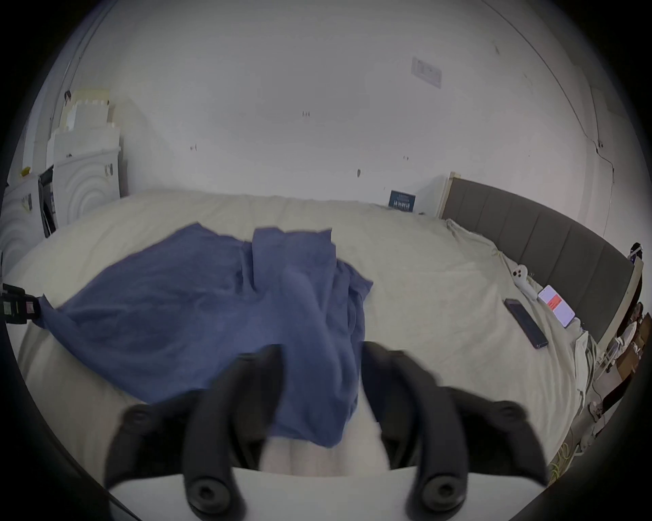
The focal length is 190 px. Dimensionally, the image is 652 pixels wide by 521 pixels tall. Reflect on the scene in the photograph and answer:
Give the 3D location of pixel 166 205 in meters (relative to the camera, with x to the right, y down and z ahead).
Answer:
(-0.638, -0.223, 0.582)

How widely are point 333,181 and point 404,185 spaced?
434mm

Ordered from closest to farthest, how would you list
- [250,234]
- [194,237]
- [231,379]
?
[231,379], [194,237], [250,234]

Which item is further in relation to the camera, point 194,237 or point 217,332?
point 194,237

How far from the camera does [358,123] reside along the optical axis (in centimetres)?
86.6

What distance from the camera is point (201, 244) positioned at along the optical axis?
33.8 cm

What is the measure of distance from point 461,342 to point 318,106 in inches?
44.36

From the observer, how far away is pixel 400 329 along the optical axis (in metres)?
0.252

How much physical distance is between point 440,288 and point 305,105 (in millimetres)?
1034

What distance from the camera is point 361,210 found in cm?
83.2

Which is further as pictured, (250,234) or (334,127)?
(334,127)

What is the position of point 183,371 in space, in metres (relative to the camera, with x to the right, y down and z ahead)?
(-0.154, 0.119, 0.150)

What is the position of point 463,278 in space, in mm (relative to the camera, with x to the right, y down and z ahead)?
(343, 43, 403)

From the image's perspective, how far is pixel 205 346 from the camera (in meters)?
0.183

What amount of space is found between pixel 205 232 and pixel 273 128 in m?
0.773

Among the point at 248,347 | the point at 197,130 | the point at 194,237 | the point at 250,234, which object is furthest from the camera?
the point at 197,130

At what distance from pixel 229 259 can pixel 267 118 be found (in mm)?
900

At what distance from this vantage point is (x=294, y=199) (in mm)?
875

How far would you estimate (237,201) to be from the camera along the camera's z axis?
2.384 feet

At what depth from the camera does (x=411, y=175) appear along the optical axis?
102.5 cm

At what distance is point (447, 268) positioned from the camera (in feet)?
1.426

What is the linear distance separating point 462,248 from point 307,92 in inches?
40.84

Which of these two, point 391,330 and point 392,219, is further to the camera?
point 392,219
